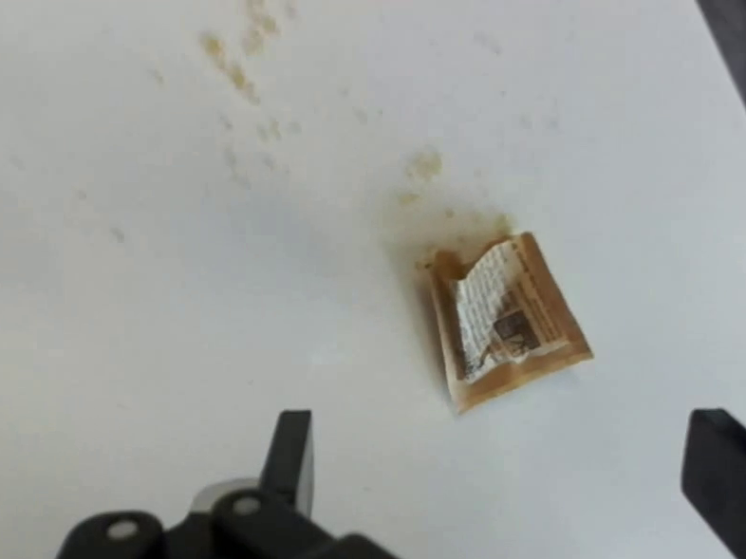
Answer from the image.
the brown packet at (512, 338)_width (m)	0.040
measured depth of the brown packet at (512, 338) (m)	0.225
